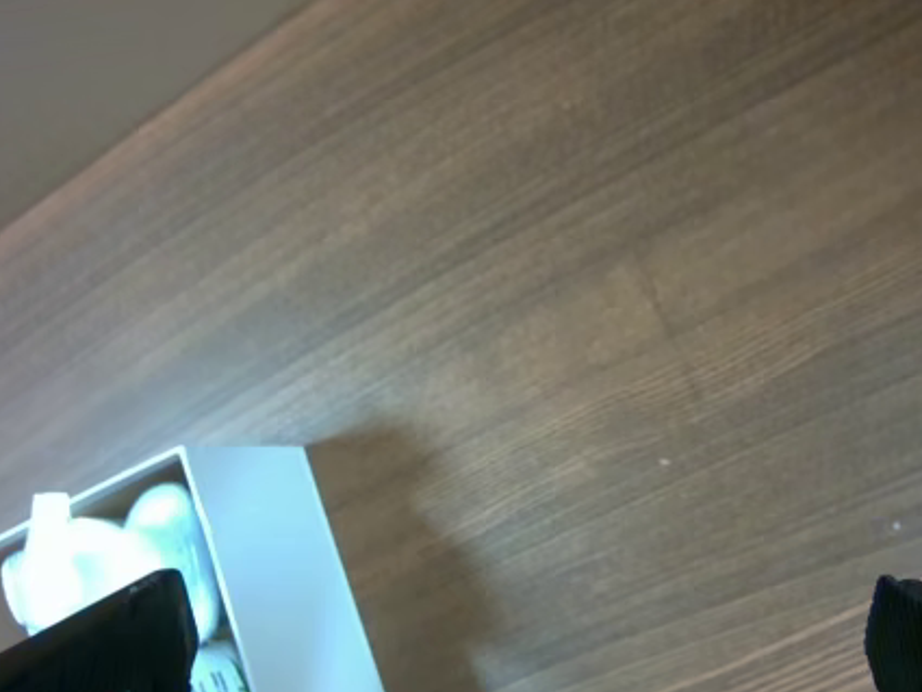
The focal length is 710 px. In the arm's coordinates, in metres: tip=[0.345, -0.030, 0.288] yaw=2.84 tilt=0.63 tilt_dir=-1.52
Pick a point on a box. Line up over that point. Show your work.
Box: at (291, 625)
Spot straight below the gripper: (687, 496)
Gap right in the image ≈ -0.203 m
Gap up in the image ≈ -0.068 m
Image right, in the arm's axes = (cos(yaw), sin(yaw)) = (cos(2.84), sin(2.84)) = (-0.955, 0.297)
Image up, in the arm's axes = (-sin(yaw), cos(yaw)) = (-0.297, -0.955)
Move = gap right × image right + gap up × image up = -0.203 × (-0.955, 0.297) + (-0.068) × (-0.297, -0.955) = (0.214, 0.005) m
New position = tip + move = (0.345, -0.030) + (0.214, 0.005) = (0.559, -0.025) m
Distance to move = √(0.214² + 0.005²) = 0.214 m
Already lined up (within 0.02 m)? 0.214 ≥ 0.02, so no
